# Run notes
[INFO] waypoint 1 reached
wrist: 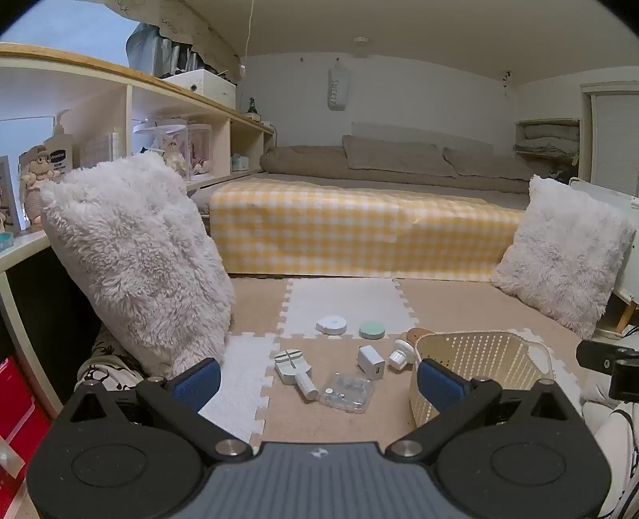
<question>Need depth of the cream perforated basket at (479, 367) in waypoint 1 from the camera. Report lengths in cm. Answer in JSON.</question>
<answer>{"result_cm": 40.9}</answer>
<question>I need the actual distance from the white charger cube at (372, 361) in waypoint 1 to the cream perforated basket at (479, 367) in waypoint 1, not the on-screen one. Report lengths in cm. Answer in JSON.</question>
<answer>{"result_cm": 17.4}</answer>
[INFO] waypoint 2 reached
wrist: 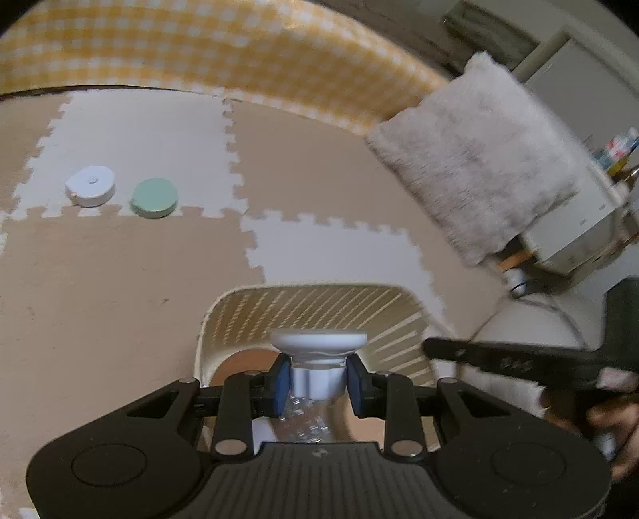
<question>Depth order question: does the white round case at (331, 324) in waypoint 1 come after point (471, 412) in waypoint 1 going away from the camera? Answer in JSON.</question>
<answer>{"result": true}</answer>
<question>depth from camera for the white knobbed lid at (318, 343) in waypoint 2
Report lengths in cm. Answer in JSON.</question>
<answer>{"result_cm": 13.0}</answer>
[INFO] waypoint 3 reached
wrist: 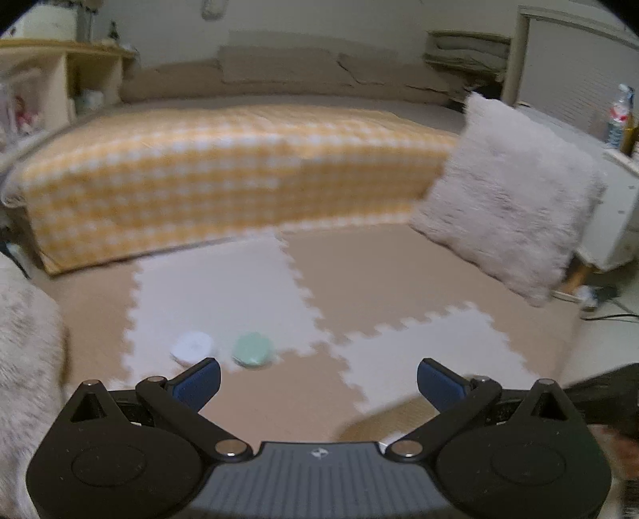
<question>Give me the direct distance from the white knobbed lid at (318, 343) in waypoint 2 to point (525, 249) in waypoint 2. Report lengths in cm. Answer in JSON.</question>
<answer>{"result_cm": 70.3}</answer>
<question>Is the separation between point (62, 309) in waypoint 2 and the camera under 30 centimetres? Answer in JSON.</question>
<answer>{"result": true}</answer>
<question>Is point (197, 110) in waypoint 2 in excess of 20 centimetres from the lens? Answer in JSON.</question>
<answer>{"result": true}</answer>
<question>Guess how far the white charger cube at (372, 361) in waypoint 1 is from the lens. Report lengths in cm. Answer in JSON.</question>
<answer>{"result_cm": 44.4}</answer>
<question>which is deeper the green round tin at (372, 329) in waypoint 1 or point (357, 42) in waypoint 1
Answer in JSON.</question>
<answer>{"result": "point (357, 42) in waypoint 1"}</answer>
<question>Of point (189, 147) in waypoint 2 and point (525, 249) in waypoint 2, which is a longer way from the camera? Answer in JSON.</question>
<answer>{"result": "point (525, 249) in waypoint 2"}</answer>
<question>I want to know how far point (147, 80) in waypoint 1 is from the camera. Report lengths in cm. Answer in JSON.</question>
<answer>{"result_cm": 44.1}</answer>
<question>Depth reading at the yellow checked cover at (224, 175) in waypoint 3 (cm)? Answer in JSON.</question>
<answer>{"result_cm": 46.4}</answer>
